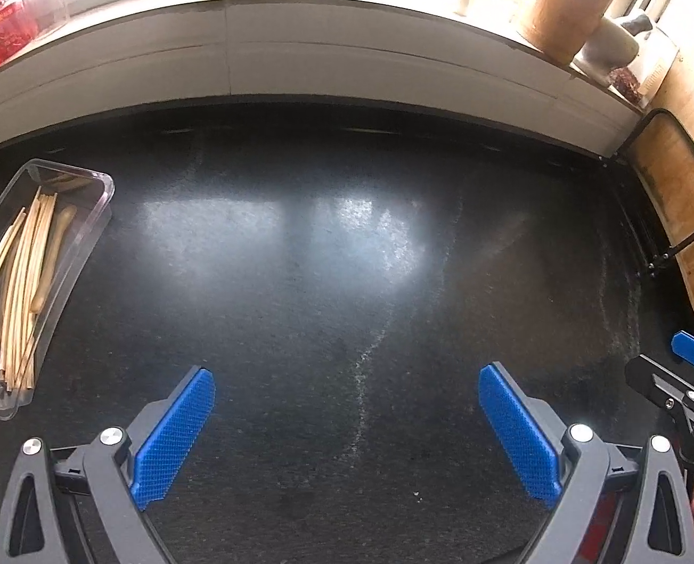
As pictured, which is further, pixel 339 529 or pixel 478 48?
pixel 478 48

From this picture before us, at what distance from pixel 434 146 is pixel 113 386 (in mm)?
482

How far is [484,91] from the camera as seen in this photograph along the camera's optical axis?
14.61 inches

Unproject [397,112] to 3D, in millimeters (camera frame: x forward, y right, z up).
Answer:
(395, 69, 227)

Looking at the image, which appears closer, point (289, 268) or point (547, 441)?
point (547, 441)

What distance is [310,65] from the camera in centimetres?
33.0

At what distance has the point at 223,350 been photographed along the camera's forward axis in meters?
0.269

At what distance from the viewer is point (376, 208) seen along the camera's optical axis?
35.8 centimetres

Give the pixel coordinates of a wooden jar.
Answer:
(568, 8)

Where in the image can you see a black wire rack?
(683,243)

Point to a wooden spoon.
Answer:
[51, 253]

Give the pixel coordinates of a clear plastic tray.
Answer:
(92, 226)

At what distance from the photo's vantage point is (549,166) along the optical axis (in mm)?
463

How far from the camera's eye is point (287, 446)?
0.801ft

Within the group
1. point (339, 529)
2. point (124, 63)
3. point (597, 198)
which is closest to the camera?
point (339, 529)

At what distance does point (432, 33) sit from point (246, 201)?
29.6 cm

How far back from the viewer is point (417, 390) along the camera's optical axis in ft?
0.920

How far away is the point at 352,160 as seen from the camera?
0.383 m

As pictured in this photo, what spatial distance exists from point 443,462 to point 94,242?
0.422 m

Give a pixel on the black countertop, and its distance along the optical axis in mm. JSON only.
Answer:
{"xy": [342, 275], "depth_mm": 316}

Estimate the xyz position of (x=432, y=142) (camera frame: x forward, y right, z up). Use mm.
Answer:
(425, 122, 197)

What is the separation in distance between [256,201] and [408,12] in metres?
0.279
